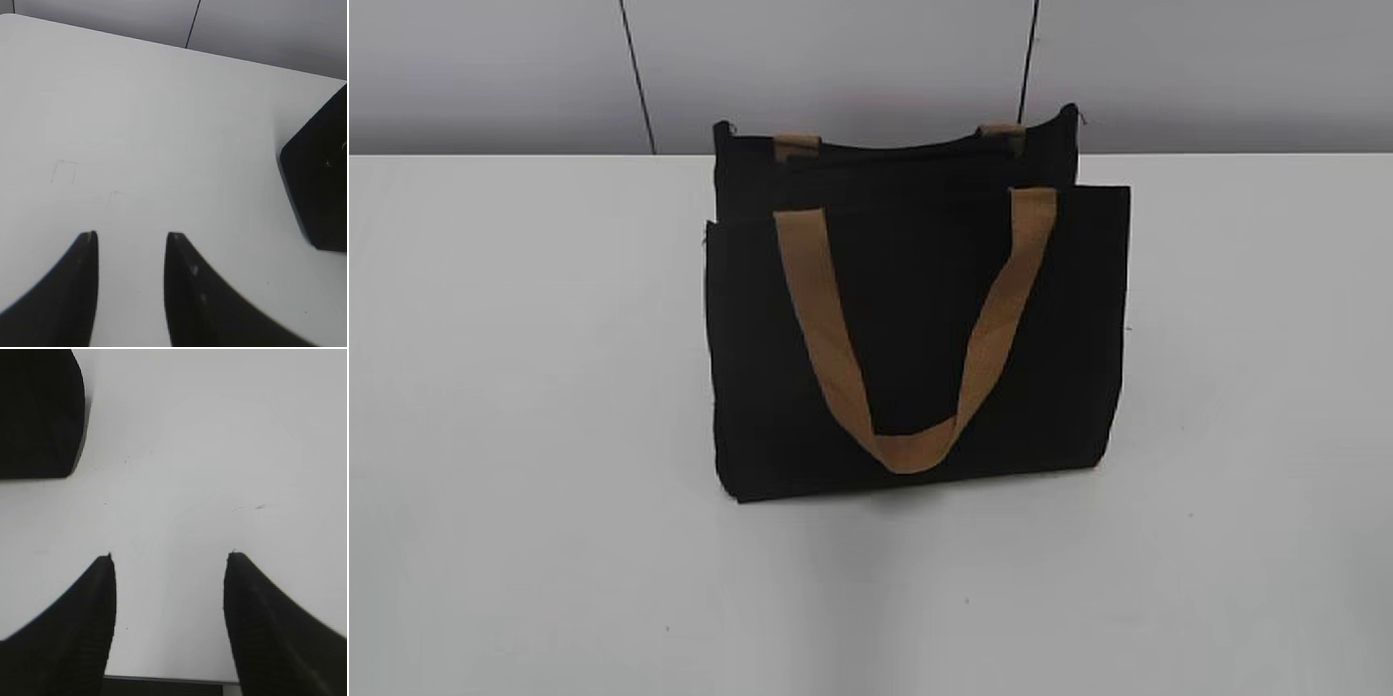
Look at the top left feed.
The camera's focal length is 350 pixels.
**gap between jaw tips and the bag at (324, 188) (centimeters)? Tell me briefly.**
33.0 cm from the fingertips.

